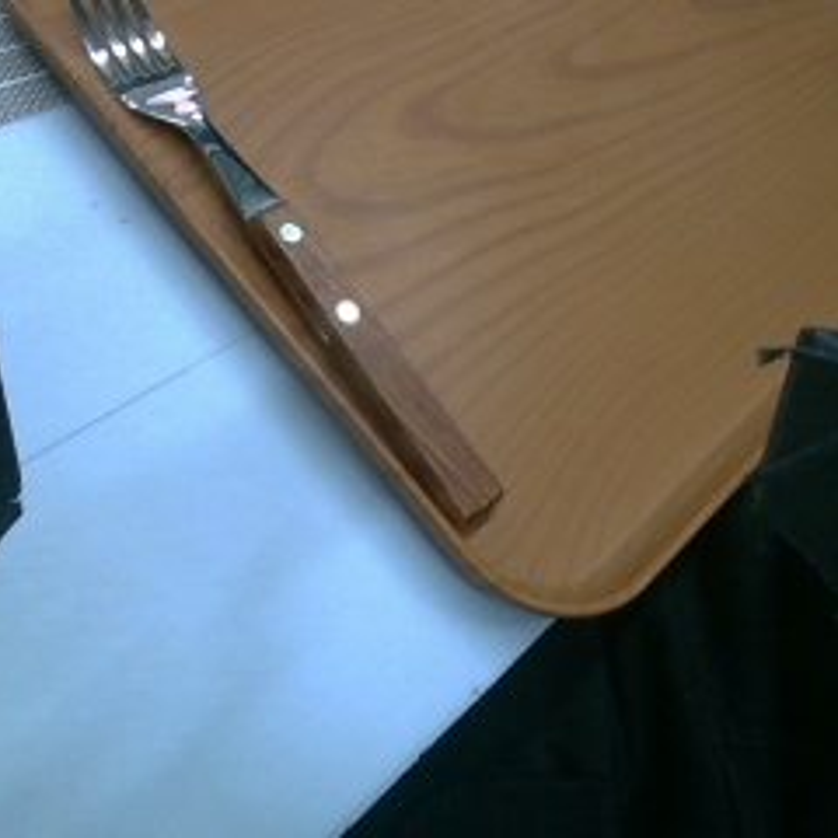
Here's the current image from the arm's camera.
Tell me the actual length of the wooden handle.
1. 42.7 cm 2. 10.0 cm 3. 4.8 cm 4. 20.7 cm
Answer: 2
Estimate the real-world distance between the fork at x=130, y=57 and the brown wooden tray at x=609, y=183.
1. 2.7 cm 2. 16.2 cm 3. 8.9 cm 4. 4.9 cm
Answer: 2
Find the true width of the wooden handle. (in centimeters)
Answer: 1.6 cm.
